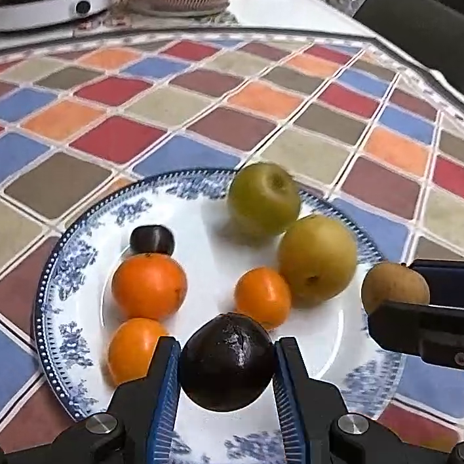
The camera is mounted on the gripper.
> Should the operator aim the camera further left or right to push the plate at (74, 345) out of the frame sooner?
right
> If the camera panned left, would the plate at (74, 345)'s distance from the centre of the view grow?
no
